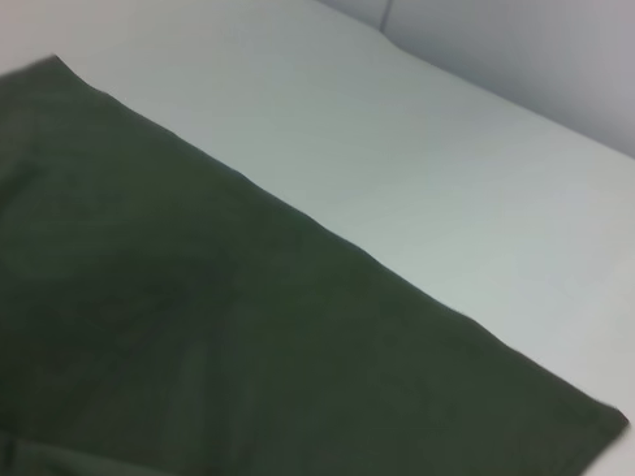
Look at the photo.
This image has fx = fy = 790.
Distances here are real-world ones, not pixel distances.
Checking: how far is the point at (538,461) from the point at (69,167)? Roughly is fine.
38 centimetres
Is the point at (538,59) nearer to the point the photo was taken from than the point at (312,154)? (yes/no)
no
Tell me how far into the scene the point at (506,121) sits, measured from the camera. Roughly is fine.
84 centimetres
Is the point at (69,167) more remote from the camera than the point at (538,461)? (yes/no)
yes
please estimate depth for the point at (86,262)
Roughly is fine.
50 centimetres
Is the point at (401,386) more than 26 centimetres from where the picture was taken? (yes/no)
yes
